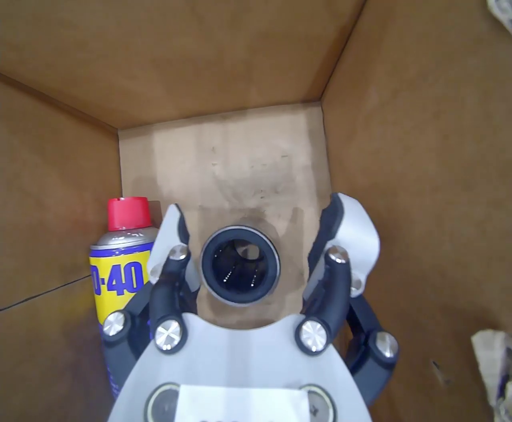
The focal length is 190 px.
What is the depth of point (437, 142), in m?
0.062
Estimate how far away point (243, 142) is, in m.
0.187
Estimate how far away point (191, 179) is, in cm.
19.3
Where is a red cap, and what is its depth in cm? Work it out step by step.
Pixel: (126, 213)
Edges: (127, 197), (130, 229)
Size in pixels = √((130 - 127)² + (229 - 197)²) = 32 px
Real size ≈ 2.6 cm
Distance from the camera = focal length × real size / size in pixels = 190 × 2.6 / 32 = 15.4 cm
